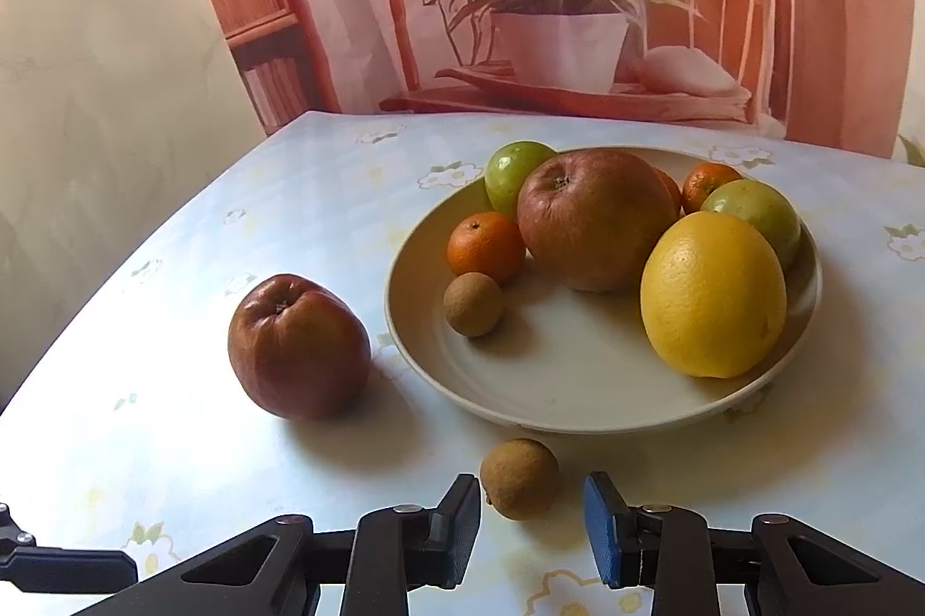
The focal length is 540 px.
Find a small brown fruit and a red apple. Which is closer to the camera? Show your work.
Small brown fruit: at (517, 471), depth ≈ 17.2 cm
Red apple: at (298, 348), depth ≈ 19.3 cm
Comparison: 17.2 < 19.3
Answer: small brown fruit
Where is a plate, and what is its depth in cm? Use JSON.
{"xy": [569, 361], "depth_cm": 22.1}
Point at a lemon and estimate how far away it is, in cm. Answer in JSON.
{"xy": [712, 296], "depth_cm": 17.1}
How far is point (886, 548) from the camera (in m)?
0.146
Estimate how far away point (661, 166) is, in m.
0.284
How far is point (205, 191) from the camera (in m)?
0.455
